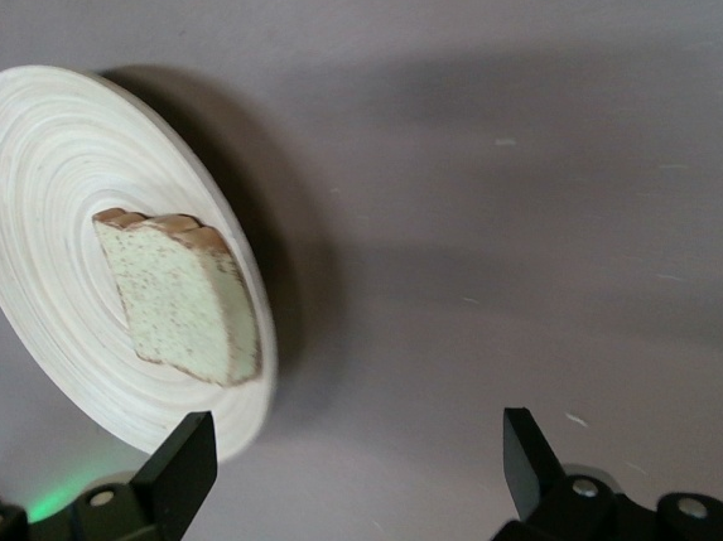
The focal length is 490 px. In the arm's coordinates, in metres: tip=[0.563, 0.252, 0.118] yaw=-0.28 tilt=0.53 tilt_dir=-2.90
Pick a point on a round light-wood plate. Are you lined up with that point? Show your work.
Round light-wood plate: at (76, 149)
Where the gripper would land: (467, 281)
Error right in the picture ≈ -0.265 m
Error up in the picture ≈ 0.057 m
Picture right, in the arm's axes = (cos(yaw), sin(yaw)) = (cos(-0.28), sin(-0.28)) = (0.961, -0.276)
Picture up, in the arm's axes = (-sin(yaw), cos(yaw)) = (0.276, 0.961)
Move = error right * picture right + error up * picture up = -0.265 * (0.961, -0.276) + 0.057 * (0.276, 0.961) = (-0.239, 0.128) m
Goal = tip + move = (0.563, 0.252) + (-0.239, 0.128) = (0.324, 0.380) m
Length of the move = sqrt((-0.239)^2 + 0.128^2) = 0.271 m
Lined up (within 0.02 m)? 0.271 >= 0.02, so no
